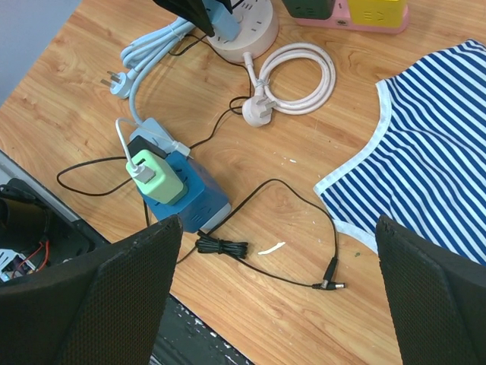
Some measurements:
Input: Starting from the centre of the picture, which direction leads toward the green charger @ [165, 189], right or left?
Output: Left.
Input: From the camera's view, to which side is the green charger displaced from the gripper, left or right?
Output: Left.
